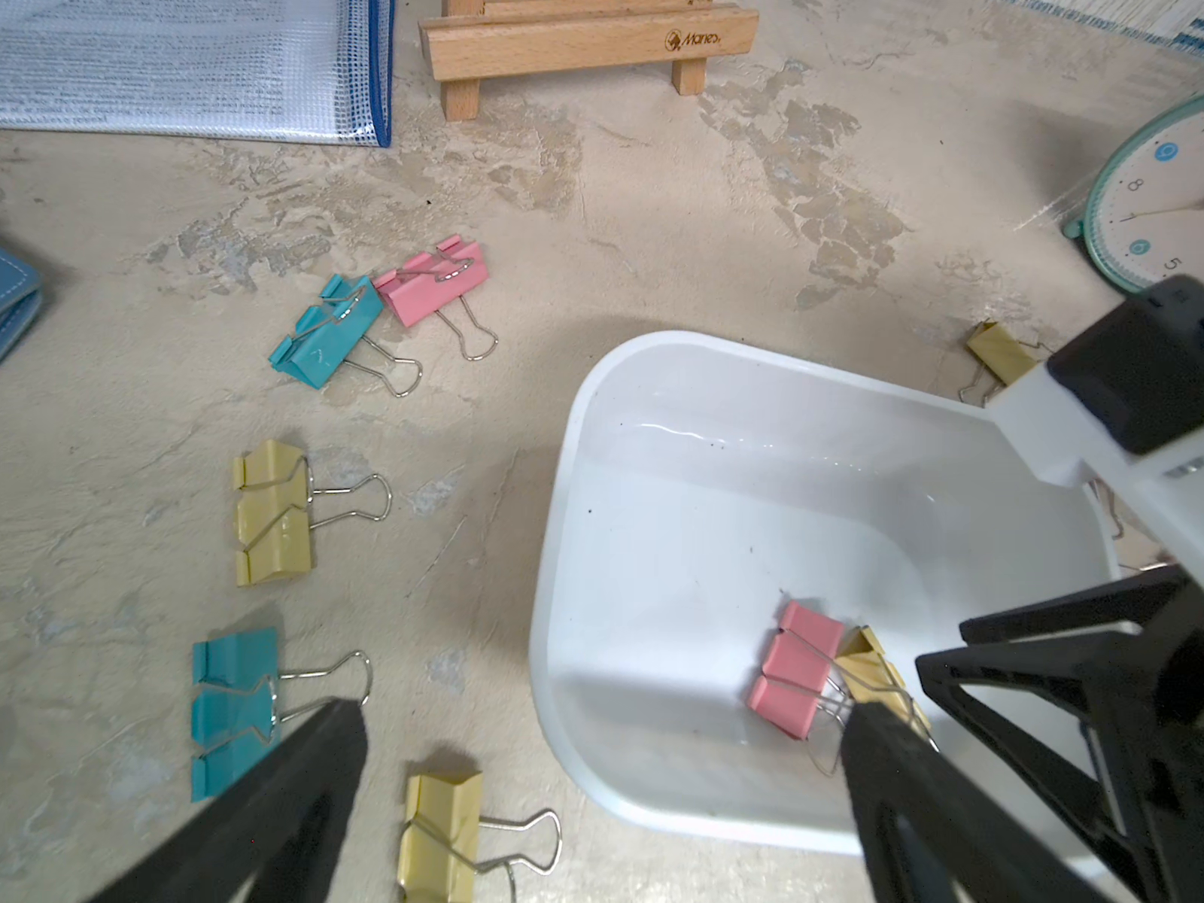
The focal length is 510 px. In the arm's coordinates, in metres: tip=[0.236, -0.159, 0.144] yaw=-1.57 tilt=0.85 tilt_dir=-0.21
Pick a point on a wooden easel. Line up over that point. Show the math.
Wooden easel: at (590, 40)
Going straight down, the gripper lands at: (563, 691)
Offset right in the picture: about 0.006 m
Offset up in the picture: about 0.278 m
Picture right, in the arm's axes = (cos(yaw), sin(yaw)) = (cos(-1.57), sin(-1.57)) = (0.001, -1.000)
Picture up, in the arm's axes = (-sin(yaw), cos(yaw)) = (1.000, 0.001)
Move = offset right * picture right + offset up * picture up = 0.006 * (0.001, -1.000) + 0.278 * (1.000, 0.001) = (0.278, -0.006) m
New position = tip + move = (0.236, -0.159) + (0.278, -0.006) = (0.514, -0.165) m
Distance to move = sqrt(0.278^2 + (-0.006)^2) = 0.278 m
Lined up to begin with (within 0.02 m)? 0.278 >= 0.02, so no
